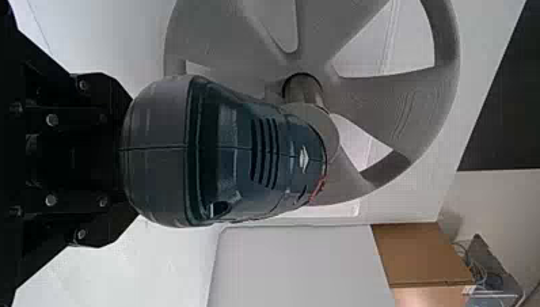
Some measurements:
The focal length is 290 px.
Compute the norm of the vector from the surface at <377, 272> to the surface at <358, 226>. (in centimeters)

21.4 centimeters

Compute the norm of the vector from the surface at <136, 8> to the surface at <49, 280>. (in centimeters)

32.2 centimeters

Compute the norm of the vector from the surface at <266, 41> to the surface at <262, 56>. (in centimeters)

1.5 centimeters

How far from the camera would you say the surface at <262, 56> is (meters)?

0.283 meters

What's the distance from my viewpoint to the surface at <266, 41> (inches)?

10.8 inches

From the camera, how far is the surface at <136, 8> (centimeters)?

32.4 centimeters

